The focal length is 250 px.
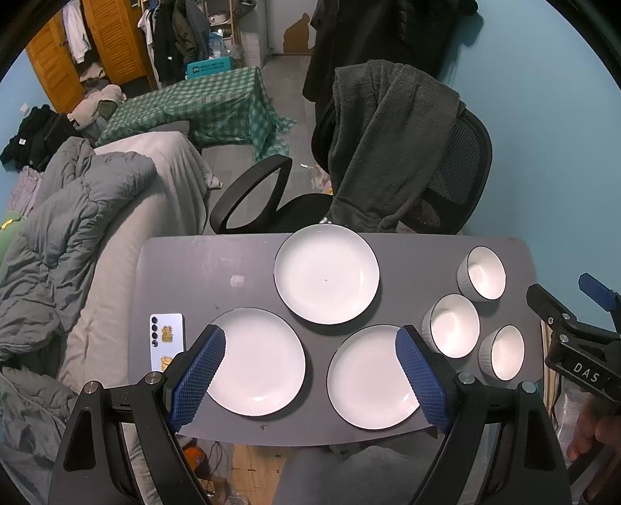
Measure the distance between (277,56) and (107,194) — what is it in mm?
2412

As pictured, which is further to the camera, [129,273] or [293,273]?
[129,273]

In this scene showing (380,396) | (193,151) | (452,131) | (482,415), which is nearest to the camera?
(482,415)

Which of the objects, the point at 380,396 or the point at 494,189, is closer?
the point at 380,396

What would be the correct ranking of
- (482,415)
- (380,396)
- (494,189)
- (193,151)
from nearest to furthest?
(482,415)
(380,396)
(494,189)
(193,151)

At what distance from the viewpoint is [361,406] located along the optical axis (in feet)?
0.998

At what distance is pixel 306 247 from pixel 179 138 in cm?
93.4

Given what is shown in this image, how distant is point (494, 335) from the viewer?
1.049 ft

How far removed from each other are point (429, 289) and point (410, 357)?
351 millimetres

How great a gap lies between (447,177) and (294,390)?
503mm

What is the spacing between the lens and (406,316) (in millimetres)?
376

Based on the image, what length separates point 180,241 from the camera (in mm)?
407

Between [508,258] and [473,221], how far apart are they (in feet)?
1.055

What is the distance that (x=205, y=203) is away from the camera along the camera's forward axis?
119.5 cm

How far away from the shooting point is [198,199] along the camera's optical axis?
108.5cm

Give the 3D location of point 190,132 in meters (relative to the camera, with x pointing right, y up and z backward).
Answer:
(-0.710, 0.724, -1.213)

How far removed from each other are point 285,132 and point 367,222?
3.619 ft

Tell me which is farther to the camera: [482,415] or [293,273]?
[293,273]

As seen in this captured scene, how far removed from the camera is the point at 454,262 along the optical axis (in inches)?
16.51

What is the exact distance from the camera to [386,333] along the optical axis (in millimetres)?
343

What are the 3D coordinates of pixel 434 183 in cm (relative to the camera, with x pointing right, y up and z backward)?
(28.2, 15.9, -49.5)

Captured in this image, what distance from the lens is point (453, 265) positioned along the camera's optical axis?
0.418m

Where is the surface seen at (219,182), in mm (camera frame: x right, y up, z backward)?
(-492, 382, -1237)
